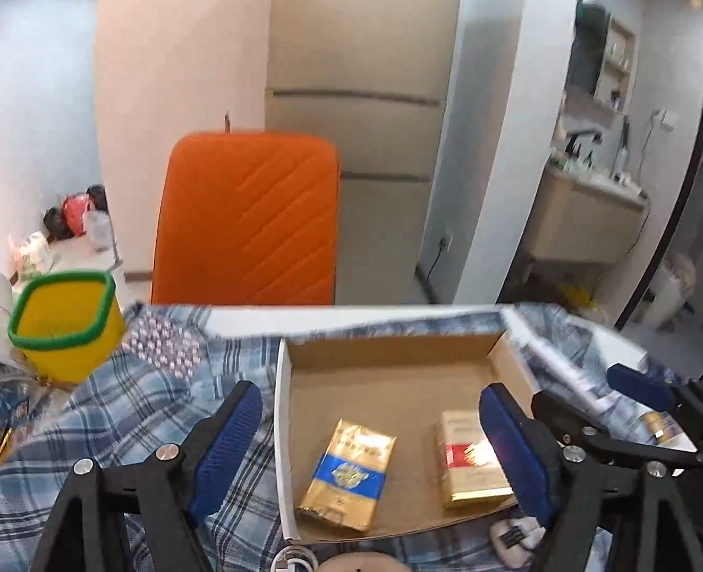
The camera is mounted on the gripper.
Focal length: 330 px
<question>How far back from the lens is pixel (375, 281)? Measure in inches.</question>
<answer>46.2 inches</answer>
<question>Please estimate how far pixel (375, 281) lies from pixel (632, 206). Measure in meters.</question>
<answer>1.355 meters</answer>
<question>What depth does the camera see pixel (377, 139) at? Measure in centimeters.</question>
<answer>86.7 centimeters</answer>
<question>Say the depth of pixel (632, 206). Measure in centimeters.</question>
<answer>113.8 centimeters</answer>
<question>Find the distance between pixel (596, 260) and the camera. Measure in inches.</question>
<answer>52.9 inches</answer>
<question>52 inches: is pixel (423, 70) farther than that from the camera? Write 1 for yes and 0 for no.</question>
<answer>0</answer>
